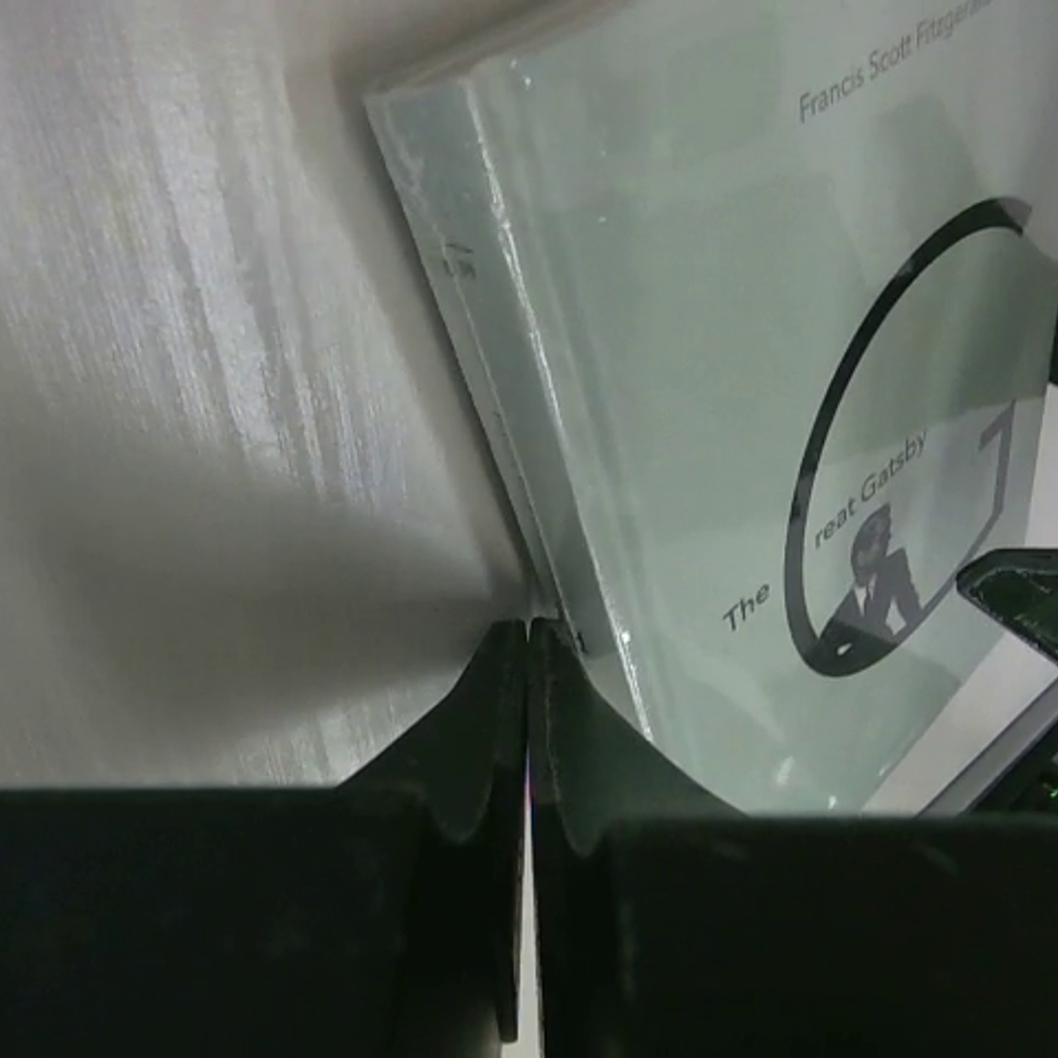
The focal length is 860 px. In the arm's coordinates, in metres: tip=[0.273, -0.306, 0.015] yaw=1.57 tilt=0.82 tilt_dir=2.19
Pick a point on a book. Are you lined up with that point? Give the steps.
Book: at (741, 243)
Going straight down, the gripper lands at: (518, 636)
Error right in the picture ≈ 0.024 m
Error up in the picture ≈ 0.066 m
Picture right, in the arm's axes = (cos(yaw), sin(yaw)) = (cos(1.57), sin(1.57)) = (0.001, 1.000)
Picture up, in the arm's axes = (-sin(yaw), cos(yaw)) = (-1.000, 0.001)
Move = error right × picture right + error up × picture up = 0.024 × (0.001, 1.000) + 0.066 × (-1.000, 0.001) = (-0.066, 0.024) m
Goal = tip + move = (0.273, -0.306) + (-0.066, 0.024) = (0.207, -0.282) m
Length of the move = √((-0.066)² + 0.024²) = 0.070 m
Lined up (within 0.02 m)? 0.070 ≥ 0.02, so no
